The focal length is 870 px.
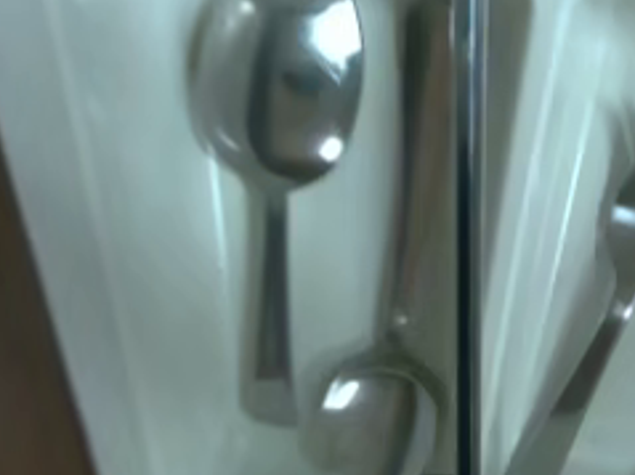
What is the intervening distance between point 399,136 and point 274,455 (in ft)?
0.523

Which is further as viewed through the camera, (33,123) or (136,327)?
(136,327)

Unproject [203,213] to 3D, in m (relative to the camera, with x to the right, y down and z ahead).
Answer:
(-0.033, -0.007, 0.267)

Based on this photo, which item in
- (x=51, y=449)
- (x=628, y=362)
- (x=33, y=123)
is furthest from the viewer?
(x=51, y=449)

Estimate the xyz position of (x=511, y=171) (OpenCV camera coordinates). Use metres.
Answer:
(0.042, -0.014, 0.181)

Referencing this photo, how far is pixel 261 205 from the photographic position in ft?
0.857

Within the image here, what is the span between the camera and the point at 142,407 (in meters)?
0.270

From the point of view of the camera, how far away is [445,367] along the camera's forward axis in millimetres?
286

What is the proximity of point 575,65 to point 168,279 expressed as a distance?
5.26 inches

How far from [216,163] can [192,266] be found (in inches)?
1.58

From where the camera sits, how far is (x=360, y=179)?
9.68 inches

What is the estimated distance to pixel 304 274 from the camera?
27.6 cm

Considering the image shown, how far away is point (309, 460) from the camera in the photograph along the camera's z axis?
12.83 inches

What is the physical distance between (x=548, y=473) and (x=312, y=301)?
0.112 m

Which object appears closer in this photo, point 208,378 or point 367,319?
point 367,319

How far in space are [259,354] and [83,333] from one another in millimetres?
72

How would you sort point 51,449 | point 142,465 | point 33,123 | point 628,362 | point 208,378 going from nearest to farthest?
point 33,123 < point 628,362 < point 142,465 < point 208,378 < point 51,449

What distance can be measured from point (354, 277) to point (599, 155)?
8.7 centimetres

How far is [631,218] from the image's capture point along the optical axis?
0.751 ft

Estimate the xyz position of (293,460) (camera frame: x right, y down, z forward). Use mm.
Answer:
(-8, 85, 339)

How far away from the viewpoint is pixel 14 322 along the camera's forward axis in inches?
13.14

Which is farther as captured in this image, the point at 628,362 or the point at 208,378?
the point at 208,378

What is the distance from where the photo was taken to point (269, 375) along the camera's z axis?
0.312m
